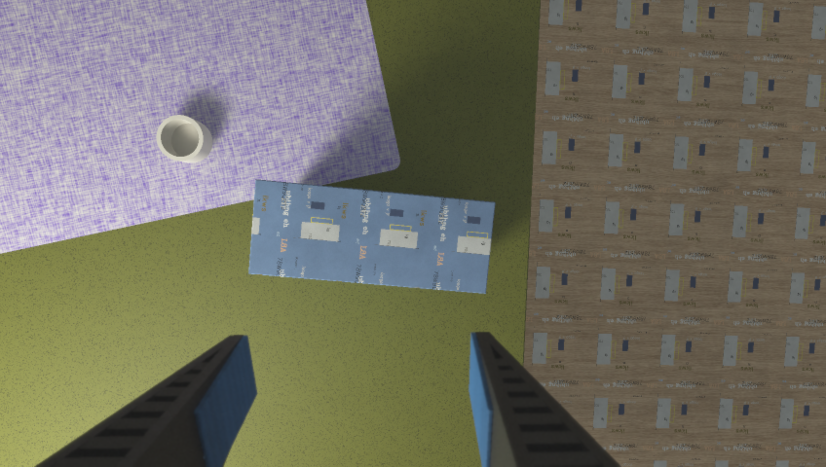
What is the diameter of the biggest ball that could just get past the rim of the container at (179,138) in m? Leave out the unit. 0.042
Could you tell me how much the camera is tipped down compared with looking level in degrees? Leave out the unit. 85
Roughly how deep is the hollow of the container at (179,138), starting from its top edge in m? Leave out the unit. 0.024
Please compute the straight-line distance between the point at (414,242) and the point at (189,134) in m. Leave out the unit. 0.323
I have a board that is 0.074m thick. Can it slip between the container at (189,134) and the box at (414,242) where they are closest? yes
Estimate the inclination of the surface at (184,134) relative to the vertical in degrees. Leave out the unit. 90
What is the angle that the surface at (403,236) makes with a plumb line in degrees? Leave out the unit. 90
